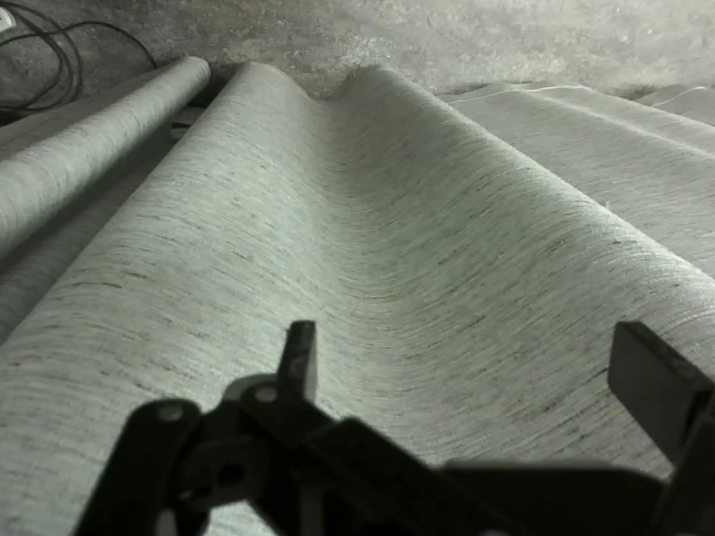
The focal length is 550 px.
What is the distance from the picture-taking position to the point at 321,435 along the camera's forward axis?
95 millimetres

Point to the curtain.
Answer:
[398, 246]

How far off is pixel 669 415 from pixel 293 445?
0.092 m

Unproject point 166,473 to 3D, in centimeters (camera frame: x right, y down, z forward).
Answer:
(-3.2, 3.5, 9.2)

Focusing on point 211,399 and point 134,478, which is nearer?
point 134,478

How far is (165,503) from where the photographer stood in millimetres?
86

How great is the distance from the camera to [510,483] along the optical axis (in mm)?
91

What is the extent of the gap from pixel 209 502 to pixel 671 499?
0.277ft

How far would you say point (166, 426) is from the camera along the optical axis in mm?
103

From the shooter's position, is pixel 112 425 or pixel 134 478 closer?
pixel 134 478

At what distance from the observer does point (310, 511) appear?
9.7cm

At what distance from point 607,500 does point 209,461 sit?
7.3cm

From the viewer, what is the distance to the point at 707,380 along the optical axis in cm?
12.5

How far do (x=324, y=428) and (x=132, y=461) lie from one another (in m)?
0.033

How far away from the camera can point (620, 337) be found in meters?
0.154

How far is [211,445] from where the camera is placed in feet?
0.358

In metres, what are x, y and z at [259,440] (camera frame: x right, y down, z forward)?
(-0.020, 0.035, 0.109)
